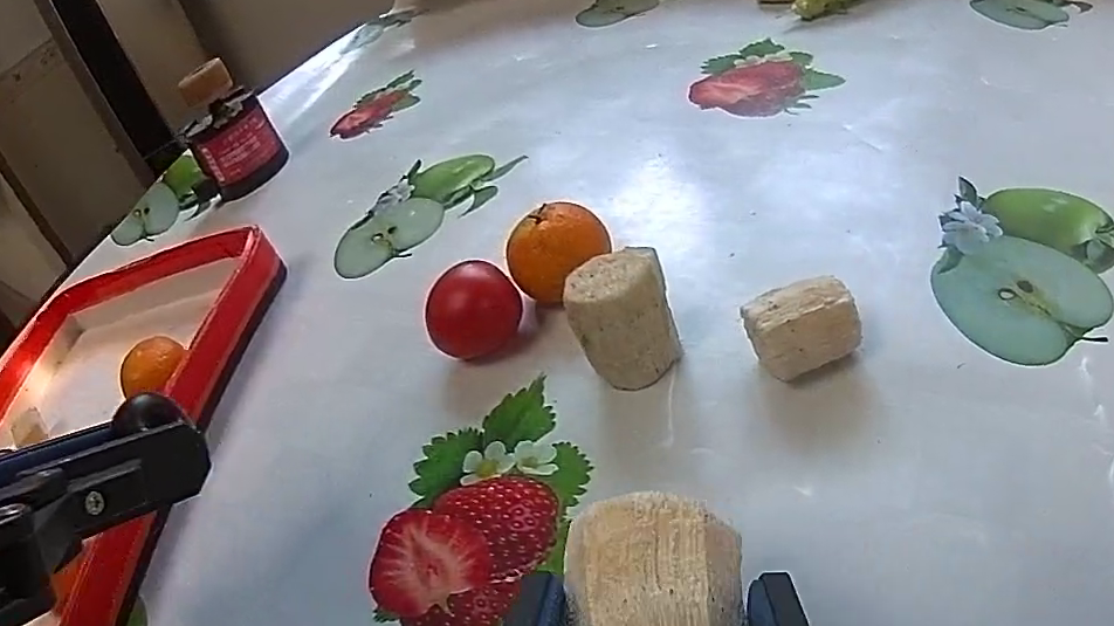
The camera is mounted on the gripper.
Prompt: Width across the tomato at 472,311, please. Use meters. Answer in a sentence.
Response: The real width of the tomato at 472,311 is roughly 0.033 m.

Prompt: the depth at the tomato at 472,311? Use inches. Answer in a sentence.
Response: The tomato at 472,311 has a depth from the camera of 8.8 in.

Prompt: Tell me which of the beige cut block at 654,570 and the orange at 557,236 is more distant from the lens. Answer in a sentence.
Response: Comparing the beige cut block at 654,570 with the orange at 557,236, the object at greater depth is the orange.

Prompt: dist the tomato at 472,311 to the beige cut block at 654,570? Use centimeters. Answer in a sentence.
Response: In the real scene, the tomato at 472,311 and the beige cut block at 654,570 are separated by 13.5 cm, point to point.

